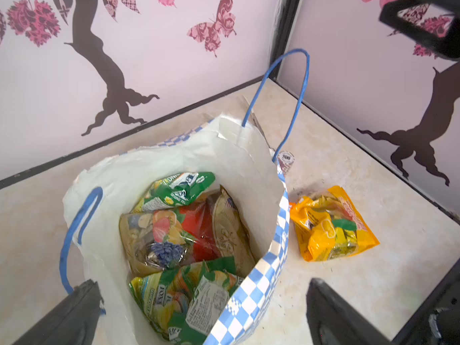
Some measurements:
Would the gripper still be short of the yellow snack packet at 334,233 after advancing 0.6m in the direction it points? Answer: No
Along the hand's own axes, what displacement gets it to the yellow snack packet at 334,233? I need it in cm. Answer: It's 26.0cm right, 21.4cm down and 27.0cm forward in the gripper's frame.
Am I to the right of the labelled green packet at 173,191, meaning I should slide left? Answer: Yes
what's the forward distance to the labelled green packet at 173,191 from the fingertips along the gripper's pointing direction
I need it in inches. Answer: Estimated 10.9in.
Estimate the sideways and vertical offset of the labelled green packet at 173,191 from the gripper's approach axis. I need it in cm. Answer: Go 4.6cm left and 12.9cm down.
